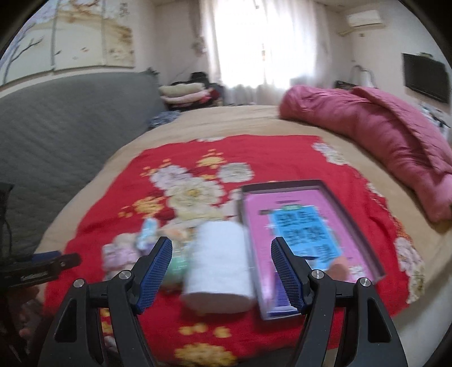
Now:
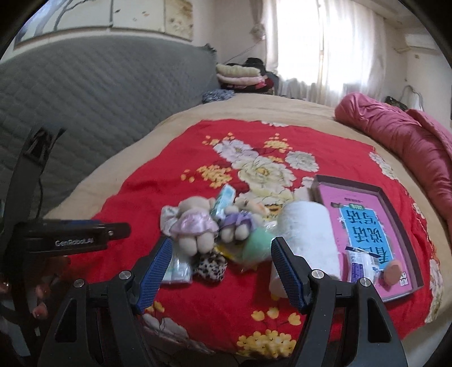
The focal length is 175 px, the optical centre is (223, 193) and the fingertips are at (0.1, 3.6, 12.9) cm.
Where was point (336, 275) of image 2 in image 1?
[239, 293]
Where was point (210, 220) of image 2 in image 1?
[132, 252]
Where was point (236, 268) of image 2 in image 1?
[162, 290]
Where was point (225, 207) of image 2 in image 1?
[146, 239]
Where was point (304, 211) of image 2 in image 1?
[209, 231]
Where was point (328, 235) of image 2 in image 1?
[234, 251]
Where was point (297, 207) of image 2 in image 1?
[202, 229]
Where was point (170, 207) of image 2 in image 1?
[109, 245]
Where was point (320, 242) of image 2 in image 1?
[220, 261]
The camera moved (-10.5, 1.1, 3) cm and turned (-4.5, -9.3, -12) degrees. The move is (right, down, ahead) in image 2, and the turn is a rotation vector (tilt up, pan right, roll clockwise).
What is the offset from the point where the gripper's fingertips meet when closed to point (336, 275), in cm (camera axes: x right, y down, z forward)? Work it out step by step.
In image 1: (239, 293)
Lens distortion: too large to triangulate
Depth ≈ 14.9 cm
Right of the camera ≈ 12.8 cm
Down from the camera ≈ 9.3 cm
From the fingertips = (right, down, depth) - fingertips = (12.8, 9.3, 14.9) - (0.1, 3.6, 12.9) = (12.7, 5.7, 2.0) cm
Between the fingers? no
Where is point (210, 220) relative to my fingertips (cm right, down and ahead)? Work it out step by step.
In image 1: (132, 252)
Lens distortion: too large to triangulate
Depth ≈ 24.2 cm
Right of the camera = (x - centre x) × depth / focal length = (210 - 223) × 24.2 / 175 = -1.8 cm
Down from the camera = (y - centre y) × depth / focal length = (220 - 193) × 24.2 / 175 = 3.7 cm
From the fingertips = (right, down, depth) - fingertips = (-1.8, 3.7, 24.2) - (0.1, 3.6, 12.9) = (-1.9, 0.1, 11.3) cm
Between the fingers? no
